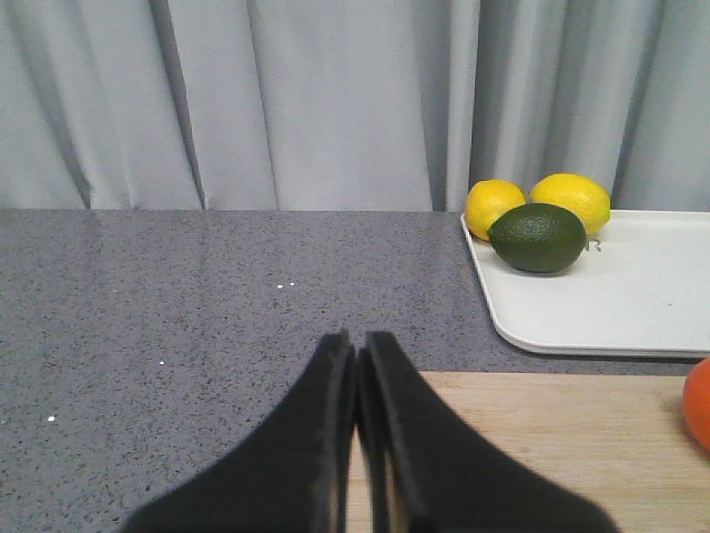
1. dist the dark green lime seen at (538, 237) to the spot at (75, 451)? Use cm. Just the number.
39
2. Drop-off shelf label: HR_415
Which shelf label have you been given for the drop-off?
HR_415
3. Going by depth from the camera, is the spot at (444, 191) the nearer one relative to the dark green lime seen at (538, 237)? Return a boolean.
False
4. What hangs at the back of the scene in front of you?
Pale grey curtain-like fabric hangs in folds at the back.
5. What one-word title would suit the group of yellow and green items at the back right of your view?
Fruit
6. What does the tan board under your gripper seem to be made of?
Light-coloured wood
